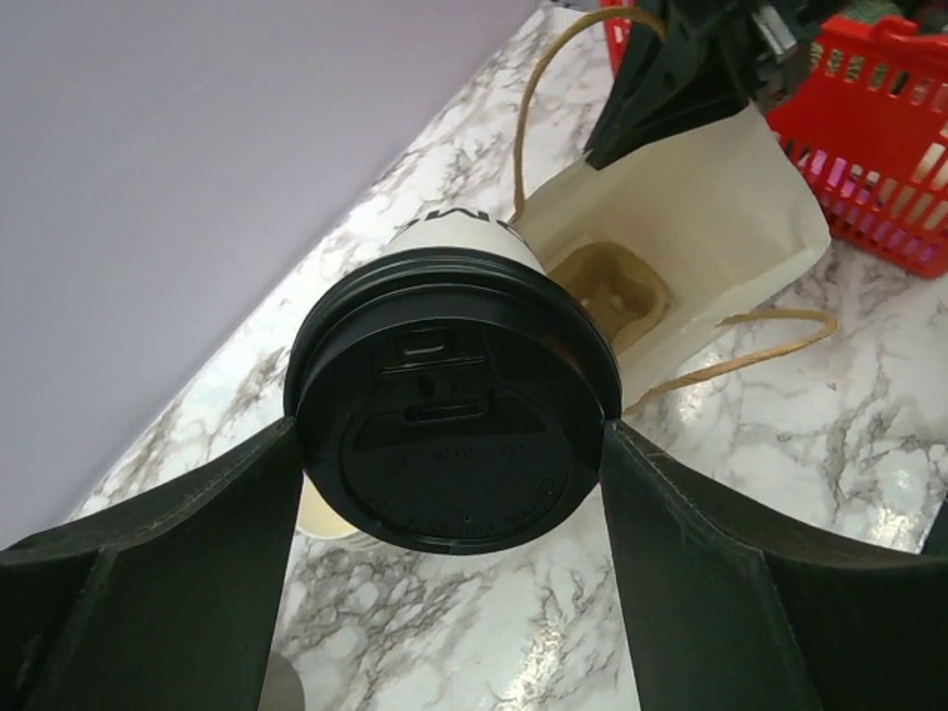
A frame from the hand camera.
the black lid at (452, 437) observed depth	5.5 inches
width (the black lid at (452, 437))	3.1 inches
